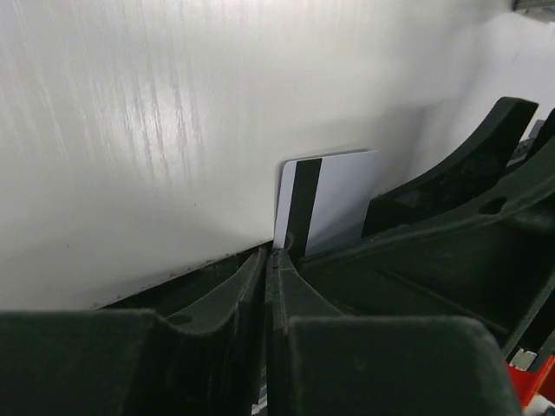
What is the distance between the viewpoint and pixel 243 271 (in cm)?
11.3

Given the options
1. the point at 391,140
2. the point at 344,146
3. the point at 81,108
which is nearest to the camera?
the point at 81,108

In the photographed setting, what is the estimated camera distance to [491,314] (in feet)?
0.412

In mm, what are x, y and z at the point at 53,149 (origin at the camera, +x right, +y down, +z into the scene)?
(-56, -15, 83)

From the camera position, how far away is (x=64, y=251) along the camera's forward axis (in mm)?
93

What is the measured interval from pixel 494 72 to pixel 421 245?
15.8cm

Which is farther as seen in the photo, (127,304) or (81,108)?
(127,304)

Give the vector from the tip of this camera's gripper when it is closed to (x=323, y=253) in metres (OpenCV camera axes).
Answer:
(0.026, 0.000, 0.002)

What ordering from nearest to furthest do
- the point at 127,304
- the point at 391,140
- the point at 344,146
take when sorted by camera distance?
the point at 127,304 → the point at 344,146 → the point at 391,140

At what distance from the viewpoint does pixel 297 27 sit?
0.113 meters

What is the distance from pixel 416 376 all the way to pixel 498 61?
0.809ft

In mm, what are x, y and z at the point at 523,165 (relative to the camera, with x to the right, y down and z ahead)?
(85, -16, 117)

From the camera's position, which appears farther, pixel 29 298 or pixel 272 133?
pixel 272 133

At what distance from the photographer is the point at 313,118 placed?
0.434 ft

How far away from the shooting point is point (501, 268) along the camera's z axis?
0.401ft

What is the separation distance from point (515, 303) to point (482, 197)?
40mm

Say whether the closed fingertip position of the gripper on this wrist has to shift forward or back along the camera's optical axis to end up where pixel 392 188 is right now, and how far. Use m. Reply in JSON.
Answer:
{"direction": "forward", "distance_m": 0.041}

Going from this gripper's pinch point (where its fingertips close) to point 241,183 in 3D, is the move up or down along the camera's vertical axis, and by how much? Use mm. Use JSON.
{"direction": "up", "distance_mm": 29}

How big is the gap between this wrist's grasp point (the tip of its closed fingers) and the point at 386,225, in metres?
0.070

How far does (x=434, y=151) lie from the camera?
0.203 metres

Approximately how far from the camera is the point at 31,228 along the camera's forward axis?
0.086 metres

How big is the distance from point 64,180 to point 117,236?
2.2cm

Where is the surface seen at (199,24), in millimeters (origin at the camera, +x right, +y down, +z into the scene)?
(-22, -52, 93)

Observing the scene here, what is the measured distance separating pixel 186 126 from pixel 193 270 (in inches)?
2.06

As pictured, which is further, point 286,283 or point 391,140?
point 391,140

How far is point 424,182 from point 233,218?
0.100m

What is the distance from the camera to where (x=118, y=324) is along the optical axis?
3.4cm
